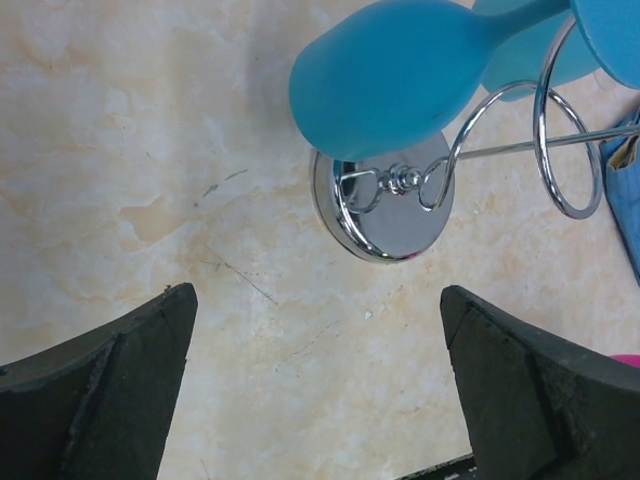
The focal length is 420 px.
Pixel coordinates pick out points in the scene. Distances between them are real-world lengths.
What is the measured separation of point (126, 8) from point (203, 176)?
11.6 cm

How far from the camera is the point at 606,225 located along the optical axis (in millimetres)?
589

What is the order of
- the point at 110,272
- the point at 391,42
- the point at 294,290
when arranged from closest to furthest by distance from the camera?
the point at 391,42 < the point at 110,272 < the point at 294,290

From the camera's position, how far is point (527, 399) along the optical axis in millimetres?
88

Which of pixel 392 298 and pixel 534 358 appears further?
pixel 392 298

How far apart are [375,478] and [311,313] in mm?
176

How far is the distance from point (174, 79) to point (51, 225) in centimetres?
12.4

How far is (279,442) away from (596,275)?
0.490m

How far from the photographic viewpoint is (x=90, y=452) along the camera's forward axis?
0.082 metres

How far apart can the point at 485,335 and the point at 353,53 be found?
15.5 cm

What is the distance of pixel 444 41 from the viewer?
0.183 metres

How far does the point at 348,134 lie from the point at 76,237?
178mm

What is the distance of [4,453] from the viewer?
2.40 inches

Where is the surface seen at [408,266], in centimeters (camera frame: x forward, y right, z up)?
(40.1, 8.4, -2.5)

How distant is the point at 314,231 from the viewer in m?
0.347

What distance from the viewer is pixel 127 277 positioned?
27.6 cm

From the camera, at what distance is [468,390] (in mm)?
123

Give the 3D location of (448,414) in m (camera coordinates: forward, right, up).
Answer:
(0.436, 0.134, -0.181)

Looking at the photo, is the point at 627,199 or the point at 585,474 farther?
the point at 627,199

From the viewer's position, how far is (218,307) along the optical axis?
30.8cm

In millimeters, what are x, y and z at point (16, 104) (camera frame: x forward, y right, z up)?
(242, -177, 79)

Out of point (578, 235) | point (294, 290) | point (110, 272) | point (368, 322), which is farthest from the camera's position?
point (578, 235)

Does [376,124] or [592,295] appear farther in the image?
[592,295]
